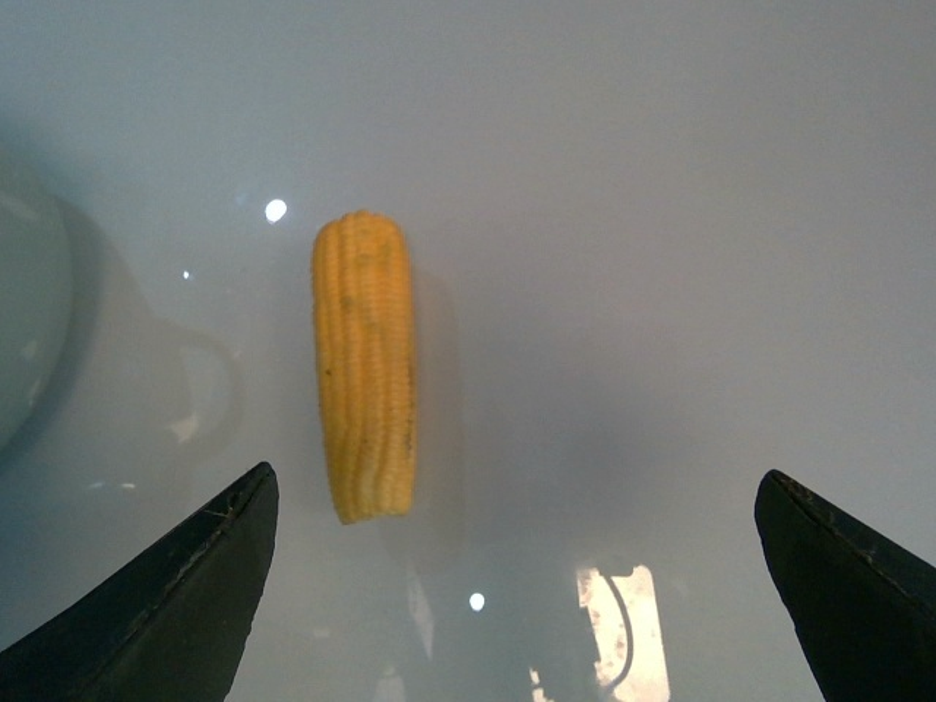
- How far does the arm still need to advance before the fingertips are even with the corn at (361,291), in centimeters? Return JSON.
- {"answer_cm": 17.8}
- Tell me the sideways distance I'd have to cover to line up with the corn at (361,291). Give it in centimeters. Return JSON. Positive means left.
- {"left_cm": 5.9}
